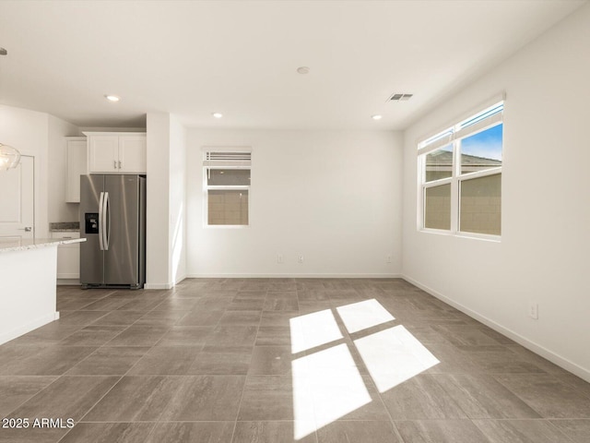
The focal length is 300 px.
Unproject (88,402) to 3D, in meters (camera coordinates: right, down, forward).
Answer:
(-1.26, 1.11, 1.81)

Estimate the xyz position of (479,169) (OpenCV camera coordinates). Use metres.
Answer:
(2.13, -0.60, 3.41)

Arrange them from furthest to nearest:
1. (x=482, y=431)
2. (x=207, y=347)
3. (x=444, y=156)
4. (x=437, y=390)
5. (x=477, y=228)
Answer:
(x=444, y=156) → (x=477, y=228) → (x=207, y=347) → (x=437, y=390) → (x=482, y=431)

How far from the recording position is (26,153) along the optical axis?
4500 mm

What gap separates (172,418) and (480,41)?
368 centimetres

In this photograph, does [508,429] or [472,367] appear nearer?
[508,429]

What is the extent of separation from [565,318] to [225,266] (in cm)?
465

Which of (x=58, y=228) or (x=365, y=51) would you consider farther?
(x=58, y=228)

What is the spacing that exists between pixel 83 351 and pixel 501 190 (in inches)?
163

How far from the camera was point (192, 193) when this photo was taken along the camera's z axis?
5.44 m

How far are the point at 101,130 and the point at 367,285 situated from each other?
17.9 ft

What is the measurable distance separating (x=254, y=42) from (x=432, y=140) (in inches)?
123

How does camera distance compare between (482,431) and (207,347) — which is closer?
(482,431)

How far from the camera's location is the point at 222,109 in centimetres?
438

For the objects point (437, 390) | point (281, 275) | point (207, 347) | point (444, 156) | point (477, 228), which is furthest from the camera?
point (281, 275)

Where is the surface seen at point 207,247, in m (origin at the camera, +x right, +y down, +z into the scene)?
(-1.61, 0.49, 5.47)

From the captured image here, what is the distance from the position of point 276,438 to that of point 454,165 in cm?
370

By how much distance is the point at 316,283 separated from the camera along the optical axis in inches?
200

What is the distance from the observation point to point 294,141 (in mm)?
5504

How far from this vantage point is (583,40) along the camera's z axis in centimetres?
216

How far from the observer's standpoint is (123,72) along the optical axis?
3.24m

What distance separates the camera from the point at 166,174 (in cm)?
464

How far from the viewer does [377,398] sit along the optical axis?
187 centimetres
